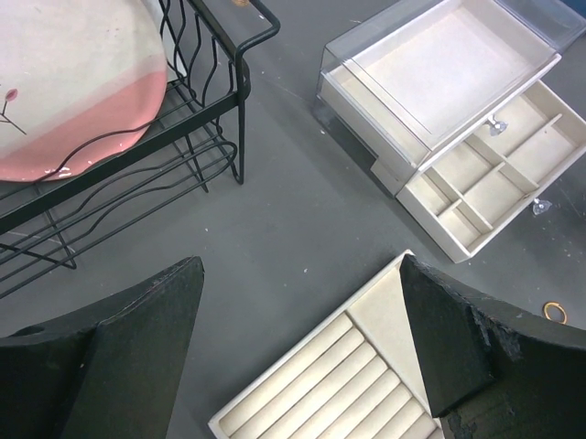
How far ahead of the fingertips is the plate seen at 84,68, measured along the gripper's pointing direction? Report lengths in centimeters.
approx. 21.2cm
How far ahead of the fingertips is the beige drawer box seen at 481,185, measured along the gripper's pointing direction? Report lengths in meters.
approx. 0.204m
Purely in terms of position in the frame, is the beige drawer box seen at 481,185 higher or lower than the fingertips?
higher
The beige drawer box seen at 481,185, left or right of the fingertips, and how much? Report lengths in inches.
7.9in right
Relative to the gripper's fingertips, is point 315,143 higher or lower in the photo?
higher
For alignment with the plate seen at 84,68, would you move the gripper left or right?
left
